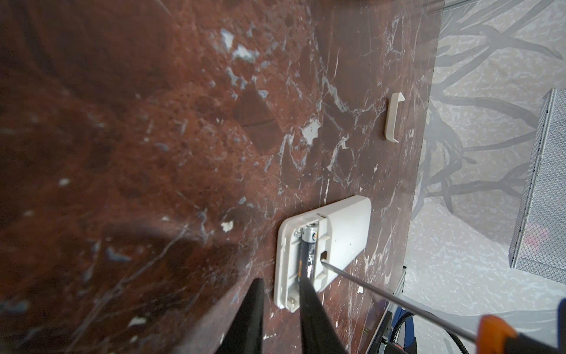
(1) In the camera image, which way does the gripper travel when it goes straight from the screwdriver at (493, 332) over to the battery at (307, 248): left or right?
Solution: Left.
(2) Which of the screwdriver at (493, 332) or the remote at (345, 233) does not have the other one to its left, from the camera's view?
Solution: The remote.
